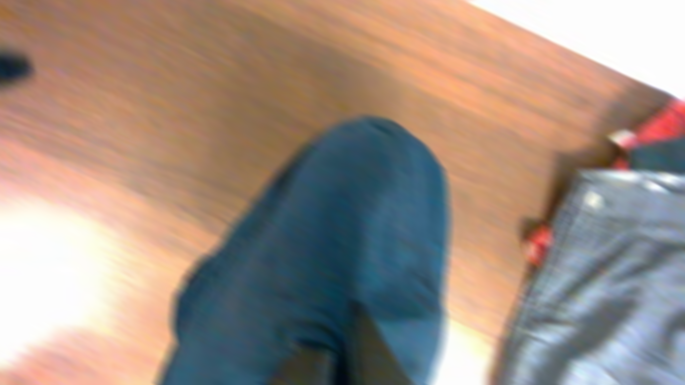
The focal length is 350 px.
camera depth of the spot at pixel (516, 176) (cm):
46
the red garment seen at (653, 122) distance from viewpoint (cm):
46
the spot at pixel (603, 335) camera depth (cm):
39
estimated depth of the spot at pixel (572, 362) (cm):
39
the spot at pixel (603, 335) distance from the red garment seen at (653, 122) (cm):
29
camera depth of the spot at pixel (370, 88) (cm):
46
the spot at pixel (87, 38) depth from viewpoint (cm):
44
